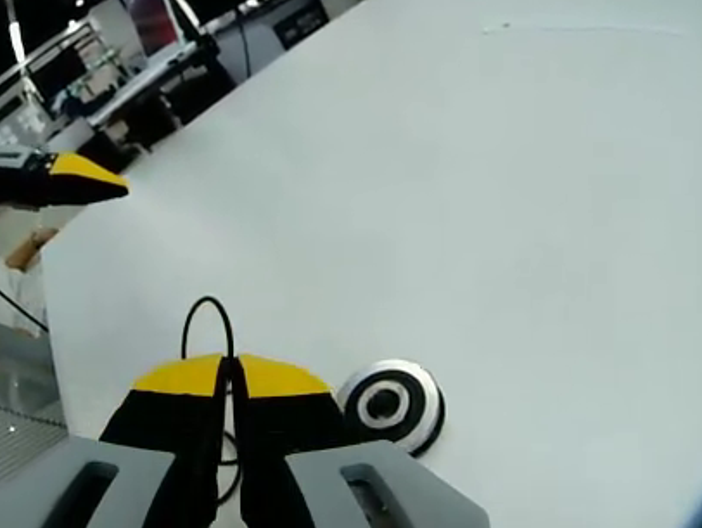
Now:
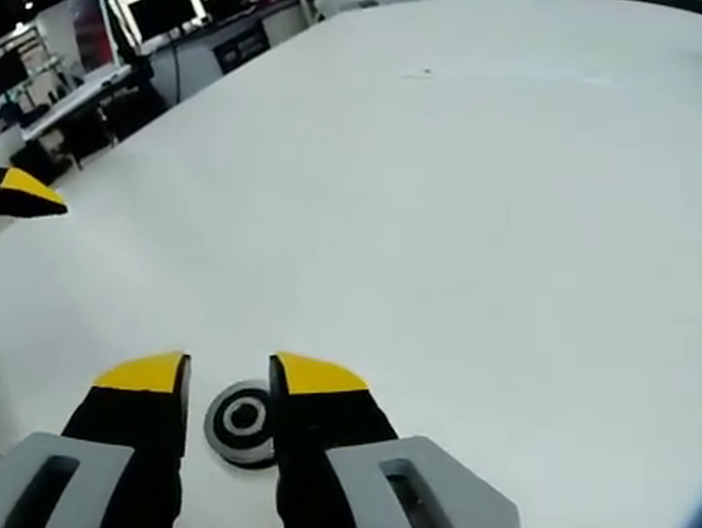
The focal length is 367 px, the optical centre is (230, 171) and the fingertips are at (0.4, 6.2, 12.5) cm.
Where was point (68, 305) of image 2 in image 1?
[142, 293]
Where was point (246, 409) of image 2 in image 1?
[385, 395]
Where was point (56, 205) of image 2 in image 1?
[116, 187]
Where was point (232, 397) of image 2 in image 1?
[365, 382]
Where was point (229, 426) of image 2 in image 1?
[364, 417]
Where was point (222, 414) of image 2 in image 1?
[355, 402]
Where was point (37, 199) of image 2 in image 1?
[93, 183]
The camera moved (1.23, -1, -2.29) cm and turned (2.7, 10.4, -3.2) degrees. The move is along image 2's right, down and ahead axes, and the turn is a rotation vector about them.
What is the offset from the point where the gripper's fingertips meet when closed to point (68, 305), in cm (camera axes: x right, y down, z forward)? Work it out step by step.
Same point in image 1: (142, 293)
Lens distortion: too large to triangulate
Depth ≈ 28.1 cm
Right of the camera ≈ -14.1 cm
Down from the camera ≈ 11.6 cm
Offset = (right, down, depth) - fingertips = (-14.1, 11.6, 28.1) - (0.4, 6.2, 12.5) = (-14.5, 5.4, 15.6) cm
Would the fingertips close on that exact spot? no
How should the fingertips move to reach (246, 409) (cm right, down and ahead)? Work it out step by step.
Same point in image 1: (385, 395)
Lens distortion: too large to triangulate
Depth ≈ 13.7 cm
Right of the camera ≈ 0.7 cm
Down from the camera ≈ 10.4 cm
Offset = (right, down, depth) - fingertips = (0.7, 10.4, 13.7) - (0.4, 6.2, 12.5) = (0.3, 4.2, 1.2) cm
Would the fingertips close on that exact spot? no
